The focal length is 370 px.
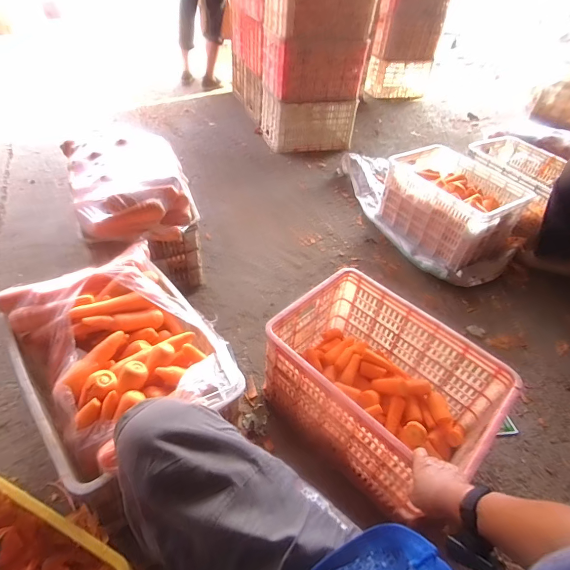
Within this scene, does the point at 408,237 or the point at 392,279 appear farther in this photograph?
the point at 408,237

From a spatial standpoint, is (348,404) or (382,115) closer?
(348,404)

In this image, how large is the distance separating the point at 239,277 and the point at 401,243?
728 millimetres

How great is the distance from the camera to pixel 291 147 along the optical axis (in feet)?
7.127

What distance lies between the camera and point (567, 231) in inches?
57.07

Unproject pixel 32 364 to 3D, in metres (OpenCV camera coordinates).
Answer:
(-0.590, 0.186, 0.870)

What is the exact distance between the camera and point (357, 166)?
1.894 m

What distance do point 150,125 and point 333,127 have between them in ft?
3.613

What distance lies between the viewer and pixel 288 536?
406 millimetres

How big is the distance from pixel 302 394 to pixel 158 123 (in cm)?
202.9

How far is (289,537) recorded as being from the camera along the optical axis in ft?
1.324

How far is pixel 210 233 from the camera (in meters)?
1.588

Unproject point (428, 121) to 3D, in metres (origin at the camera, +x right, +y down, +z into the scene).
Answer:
(0.985, -1.120, 2.559)

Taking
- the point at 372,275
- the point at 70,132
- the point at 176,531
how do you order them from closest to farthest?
the point at 176,531 < the point at 372,275 < the point at 70,132

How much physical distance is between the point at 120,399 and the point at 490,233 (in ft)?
4.562

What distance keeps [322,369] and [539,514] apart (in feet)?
2.192

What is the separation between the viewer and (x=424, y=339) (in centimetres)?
98.3

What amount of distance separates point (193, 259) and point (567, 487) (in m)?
1.211

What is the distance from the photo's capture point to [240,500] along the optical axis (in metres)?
0.429

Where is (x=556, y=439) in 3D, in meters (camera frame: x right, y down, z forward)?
(0.747, 0.425, 1.027)

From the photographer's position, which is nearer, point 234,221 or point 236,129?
point 234,221

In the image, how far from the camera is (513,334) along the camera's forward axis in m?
1.273

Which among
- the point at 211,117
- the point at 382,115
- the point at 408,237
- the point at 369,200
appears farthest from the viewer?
the point at 382,115
